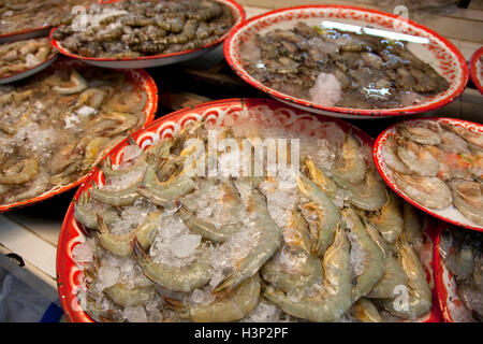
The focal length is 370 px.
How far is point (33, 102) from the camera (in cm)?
71.2
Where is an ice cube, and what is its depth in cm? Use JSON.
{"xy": [185, 245], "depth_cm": 40.8}
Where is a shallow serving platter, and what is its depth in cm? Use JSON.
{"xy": [160, 133], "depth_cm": 58.2}
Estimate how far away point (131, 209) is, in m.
0.47
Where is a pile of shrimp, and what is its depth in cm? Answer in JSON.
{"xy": [247, 232], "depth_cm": 42.1}
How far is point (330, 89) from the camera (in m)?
0.54
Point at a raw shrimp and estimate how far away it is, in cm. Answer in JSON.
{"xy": [262, 244], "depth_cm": 39.7}
